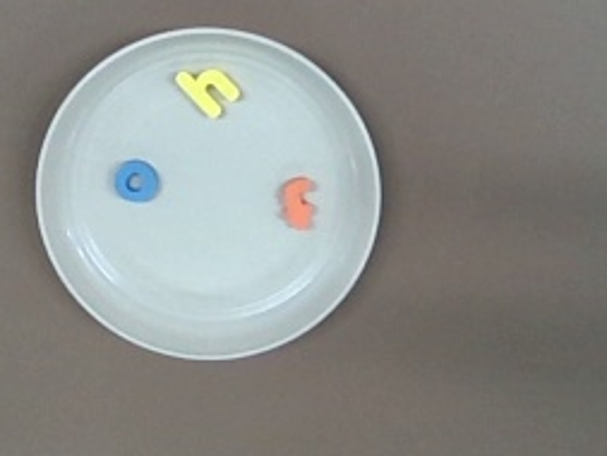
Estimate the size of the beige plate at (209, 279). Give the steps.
Real span ≈ 20.0 cm
Edge pixels: (37, 194), (382, 194)
Span in the image = 382 - 37 = 345 px
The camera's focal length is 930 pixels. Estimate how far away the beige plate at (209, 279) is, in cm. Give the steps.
Distance = focal length · real span / span in the image = 930 · 20.0 / 345 = 53.9 cm
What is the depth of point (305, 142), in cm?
54.4
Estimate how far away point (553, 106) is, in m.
0.542
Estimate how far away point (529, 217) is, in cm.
55.8
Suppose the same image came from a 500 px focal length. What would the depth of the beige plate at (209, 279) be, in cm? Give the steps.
Distance = focal length · real span / span in the image = 500 · 20.0 / 345 = 29.0 cm
